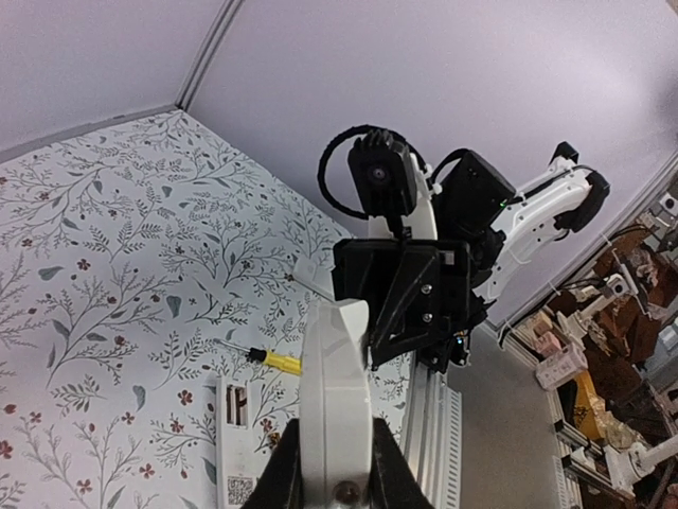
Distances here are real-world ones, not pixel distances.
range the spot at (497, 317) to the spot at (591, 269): 28.1 cm
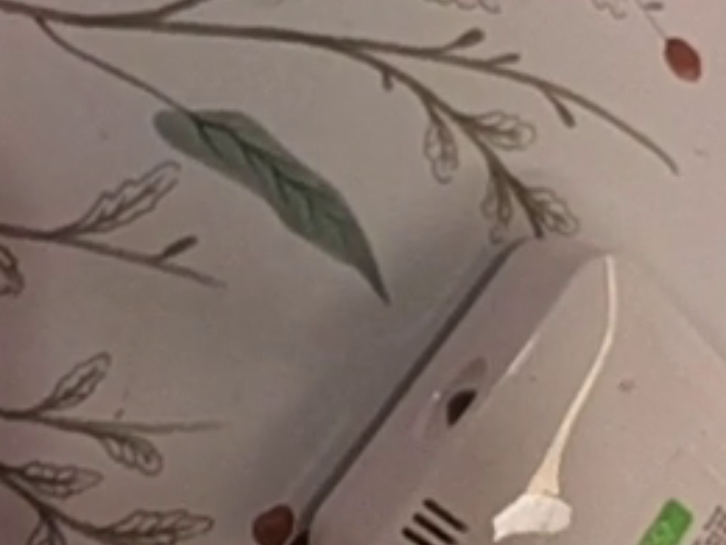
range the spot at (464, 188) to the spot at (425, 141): 0.8 cm
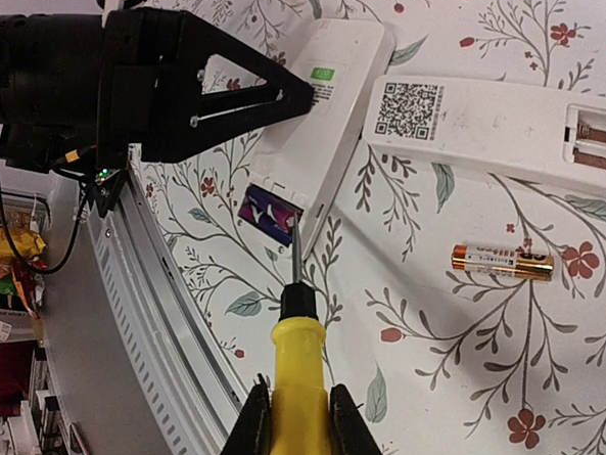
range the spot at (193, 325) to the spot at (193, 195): 9.8 cm
